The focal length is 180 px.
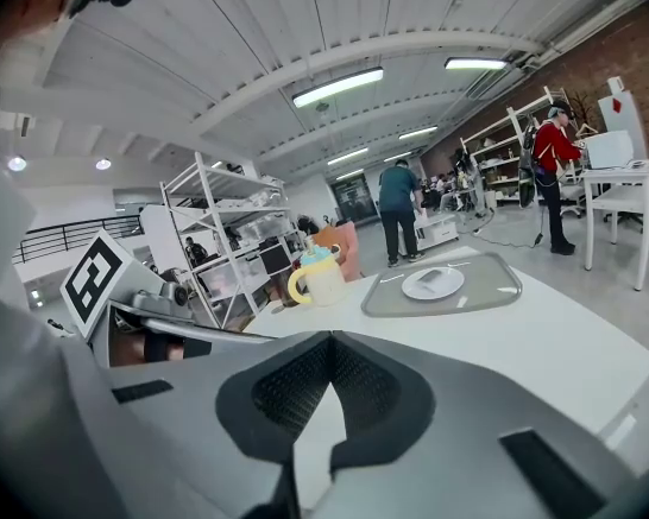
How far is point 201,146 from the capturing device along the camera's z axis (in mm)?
1971

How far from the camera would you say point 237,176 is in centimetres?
180.9

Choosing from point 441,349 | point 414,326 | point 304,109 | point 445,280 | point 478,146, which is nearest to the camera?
point 441,349

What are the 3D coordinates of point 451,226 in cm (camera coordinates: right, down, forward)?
(191.5, -48.1, 233.8)

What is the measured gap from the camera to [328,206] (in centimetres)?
494.6

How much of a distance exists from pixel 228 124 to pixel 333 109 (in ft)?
5.991

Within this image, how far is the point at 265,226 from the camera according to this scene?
7.372 feet

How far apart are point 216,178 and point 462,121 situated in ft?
20.015

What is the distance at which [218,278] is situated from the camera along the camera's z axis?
1654 mm

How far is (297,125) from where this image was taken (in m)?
2.829

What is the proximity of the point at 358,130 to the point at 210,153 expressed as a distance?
328.6 cm

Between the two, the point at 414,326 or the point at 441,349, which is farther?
the point at 414,326

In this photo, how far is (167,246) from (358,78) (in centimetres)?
649.1

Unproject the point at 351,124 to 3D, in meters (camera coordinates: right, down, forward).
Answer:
(0.528, -2.778, 3.093)

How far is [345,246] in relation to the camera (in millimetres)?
2100

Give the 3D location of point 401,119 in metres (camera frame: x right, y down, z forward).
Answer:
(1.874, -3.446, 3.468)

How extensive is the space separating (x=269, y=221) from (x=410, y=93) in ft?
12.016

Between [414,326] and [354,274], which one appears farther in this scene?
[354,274]

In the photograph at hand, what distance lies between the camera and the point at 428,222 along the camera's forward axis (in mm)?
2373

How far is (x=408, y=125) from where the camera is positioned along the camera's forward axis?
3.890 meters

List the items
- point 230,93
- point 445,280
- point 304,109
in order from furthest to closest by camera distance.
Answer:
point 304,109 > point 230,93 > point 445,280

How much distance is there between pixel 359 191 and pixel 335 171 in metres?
0.905

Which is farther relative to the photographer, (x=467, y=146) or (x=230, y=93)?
(x=467, y=146)
